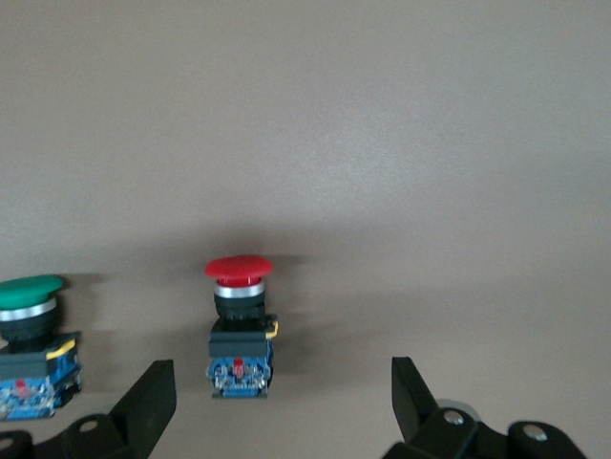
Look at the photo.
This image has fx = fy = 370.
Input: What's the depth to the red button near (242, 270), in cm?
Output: roughly 21.2 centimetres
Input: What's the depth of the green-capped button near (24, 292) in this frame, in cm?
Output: roughly 21.1 centimetres
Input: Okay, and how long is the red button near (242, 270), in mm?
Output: roughly 37 millimetres
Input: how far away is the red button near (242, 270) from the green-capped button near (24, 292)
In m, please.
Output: roughly 0.127 metres
